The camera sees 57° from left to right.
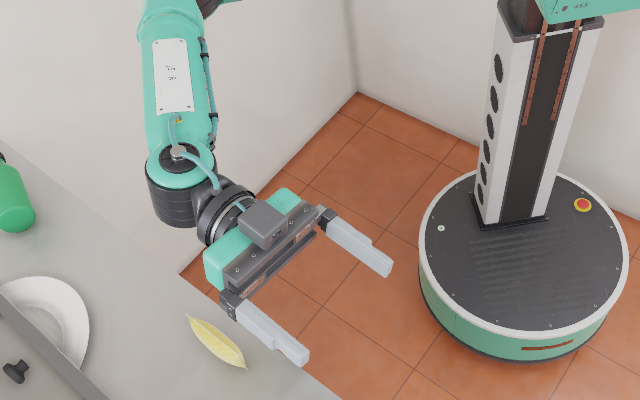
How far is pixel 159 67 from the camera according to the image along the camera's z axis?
673 mm

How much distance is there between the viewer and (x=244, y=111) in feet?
6.520

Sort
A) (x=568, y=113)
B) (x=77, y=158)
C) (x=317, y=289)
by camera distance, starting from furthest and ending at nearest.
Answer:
1. (x=317, y=289)
2. (x=77, y=158)
3. (x=568, y=113)

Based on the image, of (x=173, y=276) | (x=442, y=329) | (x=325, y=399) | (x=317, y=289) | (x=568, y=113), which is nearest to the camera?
(x=325, y=399)

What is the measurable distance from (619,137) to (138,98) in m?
1.409

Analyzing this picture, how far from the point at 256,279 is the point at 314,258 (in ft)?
5.049

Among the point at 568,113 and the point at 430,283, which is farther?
the point at 430,283

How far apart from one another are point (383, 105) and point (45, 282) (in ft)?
5.587

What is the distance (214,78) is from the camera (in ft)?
5.904

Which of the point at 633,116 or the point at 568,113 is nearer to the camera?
the point at 568,113

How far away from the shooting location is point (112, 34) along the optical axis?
144.6cm

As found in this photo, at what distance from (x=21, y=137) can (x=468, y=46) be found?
1344mm

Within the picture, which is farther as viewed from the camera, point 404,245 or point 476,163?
point 476,163

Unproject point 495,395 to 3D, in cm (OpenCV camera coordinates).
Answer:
(51.1, 56.9, 173.5)

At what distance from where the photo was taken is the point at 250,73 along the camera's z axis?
192.1cm

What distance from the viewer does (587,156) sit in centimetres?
193.9

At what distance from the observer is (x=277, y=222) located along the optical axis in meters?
0.535

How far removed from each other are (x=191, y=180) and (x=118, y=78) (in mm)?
1065

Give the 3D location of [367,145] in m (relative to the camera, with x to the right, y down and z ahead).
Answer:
(0.187, -0.214, 2.344)

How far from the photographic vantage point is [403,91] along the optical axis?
7.617 feet

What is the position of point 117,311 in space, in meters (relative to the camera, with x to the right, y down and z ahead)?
(-0.331, 0.182, 0.974)

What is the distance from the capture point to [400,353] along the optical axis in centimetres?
184.5

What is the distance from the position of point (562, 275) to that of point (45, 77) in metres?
1.406
